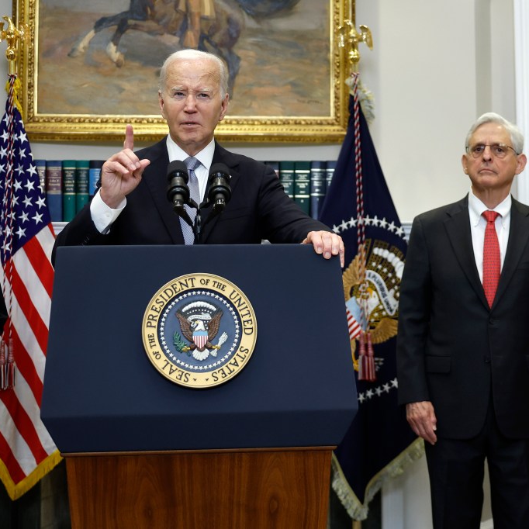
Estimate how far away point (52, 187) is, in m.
4.273
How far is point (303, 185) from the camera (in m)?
4.320
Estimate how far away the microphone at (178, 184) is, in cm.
185.2
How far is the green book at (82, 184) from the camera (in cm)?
429.3
